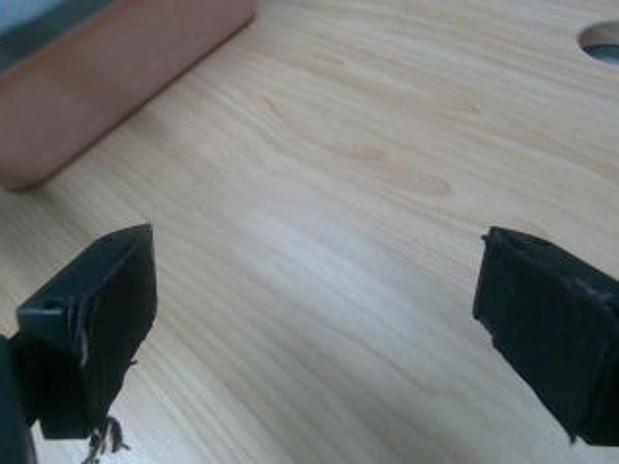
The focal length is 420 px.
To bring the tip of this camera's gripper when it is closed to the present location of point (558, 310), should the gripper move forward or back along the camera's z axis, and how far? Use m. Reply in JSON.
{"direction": "back", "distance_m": 0.036}

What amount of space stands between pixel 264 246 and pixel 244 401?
77 millimetres

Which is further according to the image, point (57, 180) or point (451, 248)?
point (57, 180)

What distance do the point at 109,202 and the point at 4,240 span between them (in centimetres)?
6.6

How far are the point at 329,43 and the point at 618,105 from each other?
186mm

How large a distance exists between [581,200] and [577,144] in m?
0.039

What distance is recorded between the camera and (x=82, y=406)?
6.4cm

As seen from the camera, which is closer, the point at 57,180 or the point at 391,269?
the point at 391,269

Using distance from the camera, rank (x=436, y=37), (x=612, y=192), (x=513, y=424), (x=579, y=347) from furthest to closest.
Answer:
(x=436, y=37) > (x=612, y=192) > (x=513, y=424) > (x=579, y=347)

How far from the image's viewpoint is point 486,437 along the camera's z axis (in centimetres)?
16.2

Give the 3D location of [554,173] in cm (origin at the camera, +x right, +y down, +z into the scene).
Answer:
(12.7, -3.1, 22.9)

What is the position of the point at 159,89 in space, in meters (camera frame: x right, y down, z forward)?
(-0.111, -0.105, 0.302)

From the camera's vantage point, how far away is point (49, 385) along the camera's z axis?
0.062 meters

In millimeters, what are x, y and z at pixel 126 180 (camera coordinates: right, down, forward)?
(-116, -32, 257)

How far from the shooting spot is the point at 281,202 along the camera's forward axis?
0.235 metres

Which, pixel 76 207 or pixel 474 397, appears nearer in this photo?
pixel 474 397

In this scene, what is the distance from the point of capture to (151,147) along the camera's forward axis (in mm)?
271

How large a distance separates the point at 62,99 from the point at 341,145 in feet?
0.563

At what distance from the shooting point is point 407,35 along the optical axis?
1.024ft

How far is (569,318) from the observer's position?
74 mm

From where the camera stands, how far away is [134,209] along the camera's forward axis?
24.2cm

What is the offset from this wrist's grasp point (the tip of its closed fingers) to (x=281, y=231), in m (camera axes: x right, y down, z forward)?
(-0.014, -0.007, 0.111)

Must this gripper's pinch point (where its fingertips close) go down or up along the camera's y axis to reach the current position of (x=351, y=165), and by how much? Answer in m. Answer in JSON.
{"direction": "up", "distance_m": 0.045}

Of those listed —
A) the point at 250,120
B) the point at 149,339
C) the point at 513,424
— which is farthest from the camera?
the point at 250,120

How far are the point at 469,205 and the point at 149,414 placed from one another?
0.182 metres

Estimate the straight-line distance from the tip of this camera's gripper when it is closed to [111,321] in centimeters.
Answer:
5.4

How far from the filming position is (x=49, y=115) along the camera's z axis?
24.1 cm
